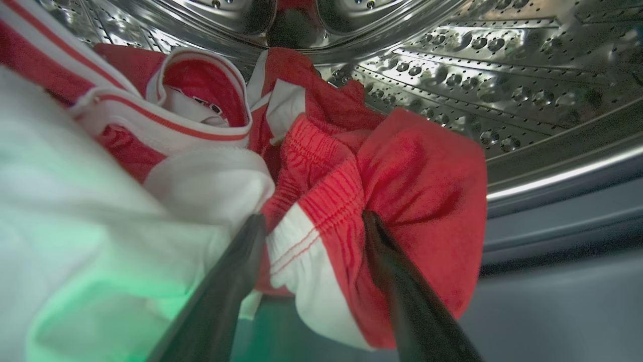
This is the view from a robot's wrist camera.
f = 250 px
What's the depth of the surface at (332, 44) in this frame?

about 0.276 m

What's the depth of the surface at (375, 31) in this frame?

about 0.261 m

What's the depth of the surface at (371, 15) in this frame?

about 0.249 m

